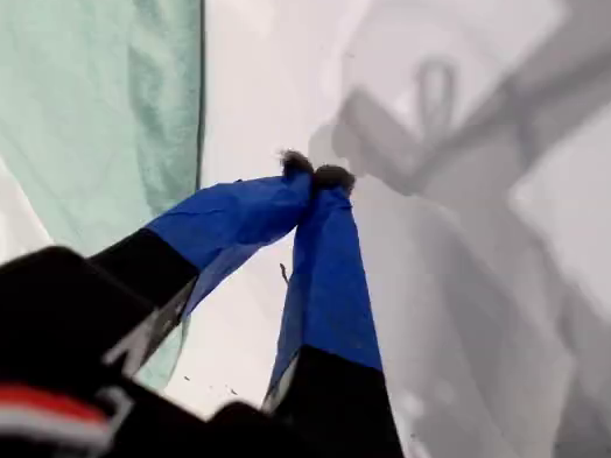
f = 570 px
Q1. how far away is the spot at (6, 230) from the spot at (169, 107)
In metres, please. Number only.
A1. 0.250

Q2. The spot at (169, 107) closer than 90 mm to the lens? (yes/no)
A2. No.

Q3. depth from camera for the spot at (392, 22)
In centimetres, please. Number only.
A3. 14.8

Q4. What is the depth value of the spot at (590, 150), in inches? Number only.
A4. 4.9

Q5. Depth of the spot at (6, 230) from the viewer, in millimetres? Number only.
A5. 403

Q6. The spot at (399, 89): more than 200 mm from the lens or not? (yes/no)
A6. No.

